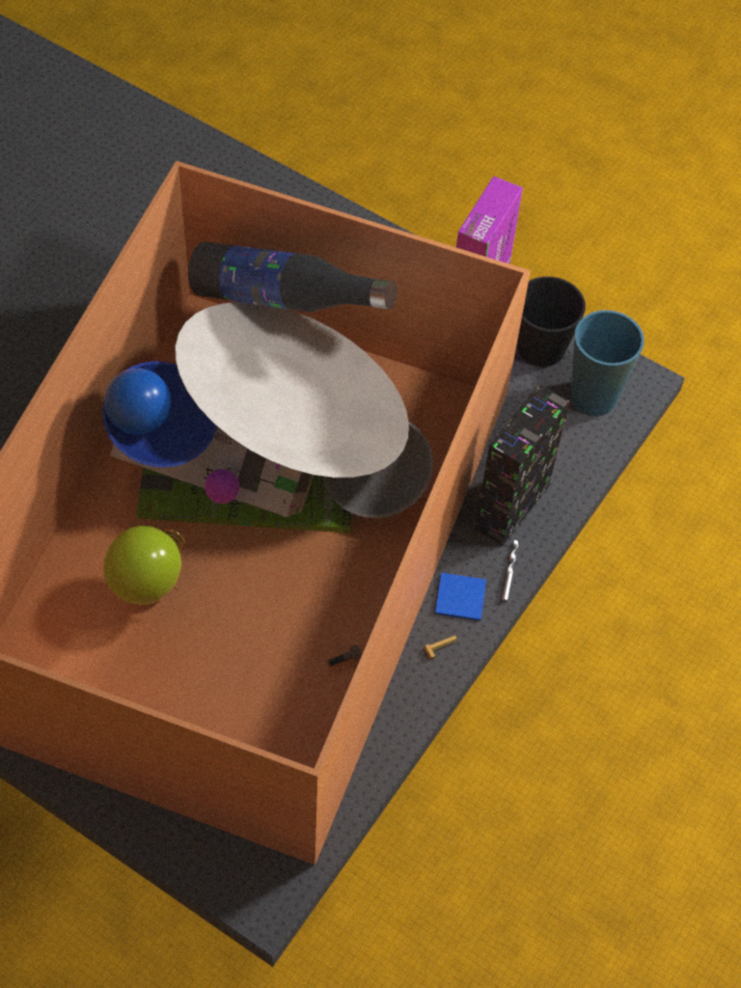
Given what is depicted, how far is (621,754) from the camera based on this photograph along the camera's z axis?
2.426m

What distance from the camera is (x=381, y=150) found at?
3062mm

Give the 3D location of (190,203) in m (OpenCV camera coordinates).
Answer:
(-0.198, -0.320, 1.790)

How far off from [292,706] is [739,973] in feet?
3.144

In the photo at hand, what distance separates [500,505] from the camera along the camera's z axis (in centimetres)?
170.5

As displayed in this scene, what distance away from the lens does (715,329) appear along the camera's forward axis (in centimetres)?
286.3

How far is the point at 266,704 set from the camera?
165.0 centimetres

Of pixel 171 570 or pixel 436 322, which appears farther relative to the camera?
pixel 436 322

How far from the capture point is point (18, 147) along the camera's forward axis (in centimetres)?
204.8

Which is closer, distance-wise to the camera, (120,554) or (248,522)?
(120,554)

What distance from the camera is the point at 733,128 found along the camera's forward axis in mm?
3128

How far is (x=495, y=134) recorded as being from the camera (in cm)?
309.5

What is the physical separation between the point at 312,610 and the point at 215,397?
9.64 inches

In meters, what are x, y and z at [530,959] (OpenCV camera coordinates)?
(0.221, 0.645, 2.256)

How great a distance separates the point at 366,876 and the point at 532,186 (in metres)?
1.360

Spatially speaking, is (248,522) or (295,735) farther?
(248,522)

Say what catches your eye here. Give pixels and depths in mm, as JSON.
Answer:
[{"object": "bottle", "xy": [281, 280], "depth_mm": 1712}, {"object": "bolt", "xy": [346, 656], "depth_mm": 1670}]

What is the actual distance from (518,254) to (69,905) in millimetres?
1389
